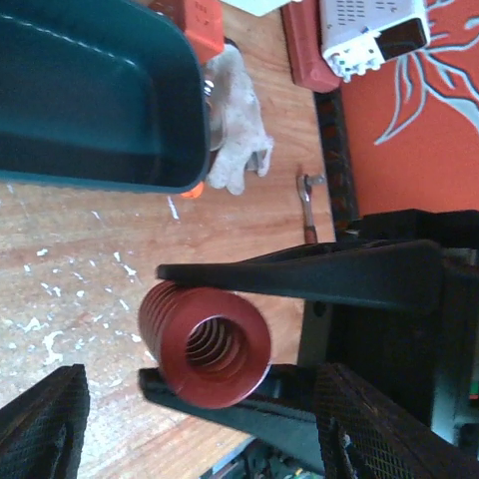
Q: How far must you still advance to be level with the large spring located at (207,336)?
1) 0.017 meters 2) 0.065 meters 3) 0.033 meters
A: 1
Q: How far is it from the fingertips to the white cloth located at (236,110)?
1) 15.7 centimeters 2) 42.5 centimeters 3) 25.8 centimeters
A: 2
